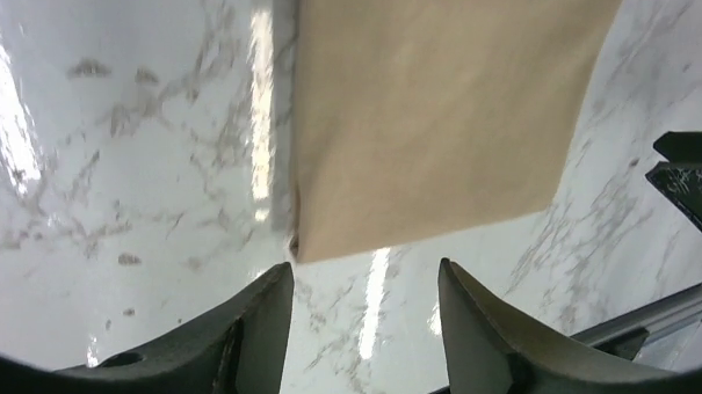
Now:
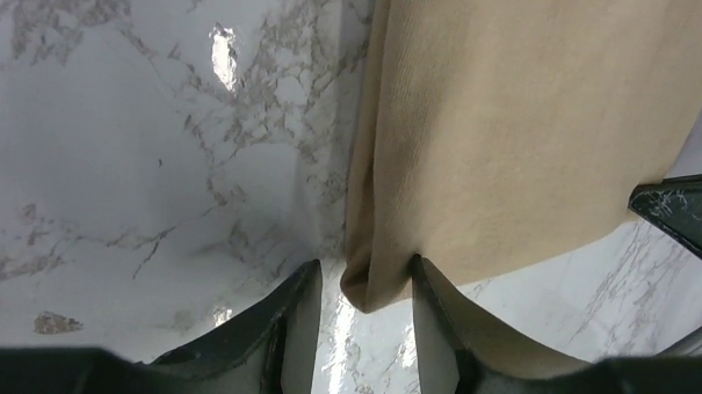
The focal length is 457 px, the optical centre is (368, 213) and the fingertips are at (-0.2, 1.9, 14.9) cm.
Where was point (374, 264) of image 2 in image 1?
[301, 236]
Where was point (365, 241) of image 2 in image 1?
[302, 220]
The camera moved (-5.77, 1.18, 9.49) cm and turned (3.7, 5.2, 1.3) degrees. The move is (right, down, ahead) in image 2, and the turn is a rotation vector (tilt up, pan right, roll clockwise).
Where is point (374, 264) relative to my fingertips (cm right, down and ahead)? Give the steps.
Match in image 1: (301, 236)
Lens distortion: small
Without the rotation = (301, 236) rotated by (-3.7, -5.2, -1.3) degrees = (258, 268)
Shift in x = 258 − 374 = -116 px
Pixels from centre = 258 − 368 = -110 px
Depth = (focal length × move right − pixels from centre × move ahead) ÷ shift = (457 × (-5.77) − (-110) × 9.49) ÷ (-116) = (-2636.89 − (-1043.9)) ÷ (-116) = -1592.99 ÷ (-116) = 13.7 cm
Right of the camera = (x − centre x) × depth ÷ focal length = (374 − 368) × 13.7 ÷ 457 = 0.2 cm
Down from the camera = (y − centre y) × depth ÷ focal length = (264 − 213) × 13.7 ÷ 457 = 1.5 cm
Offset = (right, down, depth) − fingertips = (0.2, 1.5, 13.7) − (-0.2, 1.9, 14.9) = (0.4, -0.4, -1.2) cm
If I closed now, would that point be between the fingertips? maybe
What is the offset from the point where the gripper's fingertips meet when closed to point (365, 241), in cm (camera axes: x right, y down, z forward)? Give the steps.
Match in image 1: (302, 220)
Lens distortion: small
Without the rotation = (302, 220) rotated by (-3.7, -5.2, -1.3) degrees = (259, 252)
Shift in x = 259 − 365 = -106 px
Pixels from centre = 259 − 368 = -109 px
Depth = (focal length × move right − pixels from centre × move ahead) ÷ shift = (457 × (-5.77) − (-109) × 9.49) ÷ (-106) = (-2636.89 − (-1034.41)) ÷ (-106) = -1602.48 ÷ (-106) = 15.1 cm
Right of the camera = (x − centre x) × depth ÷ focal length = (365 − 368) × 15.1 ÷ 457 = -0.1 cm
Down from the camera = (y − centre y) × depth ÷ focal length = (241 − 213) × 15.1 ÷ 457 = 0.9 cm
Offset = (right, down, depth) − fingertips = (-0.1, 0.9, 15.1) − (-0.2, 1.9, 14.9) = (0.1, -1.0, 0.2) cm
If I closed now, would that point be between the fingertips? maybe
